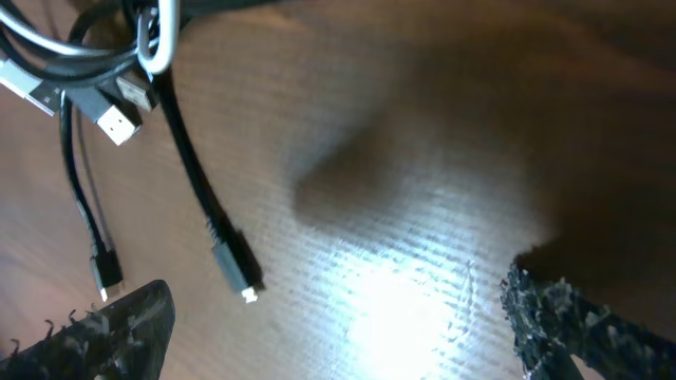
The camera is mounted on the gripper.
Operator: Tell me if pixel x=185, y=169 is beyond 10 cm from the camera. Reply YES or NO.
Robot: YES.
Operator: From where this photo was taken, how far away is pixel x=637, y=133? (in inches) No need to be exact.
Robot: About 3 in from the camera.
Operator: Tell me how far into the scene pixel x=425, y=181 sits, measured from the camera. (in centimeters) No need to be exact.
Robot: Looks like 10 cm.
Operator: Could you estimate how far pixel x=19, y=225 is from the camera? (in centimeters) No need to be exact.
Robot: Estimated at 23 cm.
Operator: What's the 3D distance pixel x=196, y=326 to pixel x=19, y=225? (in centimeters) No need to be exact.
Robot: Best guess: 16 cm.
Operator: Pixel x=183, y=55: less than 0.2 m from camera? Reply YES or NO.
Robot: YES.
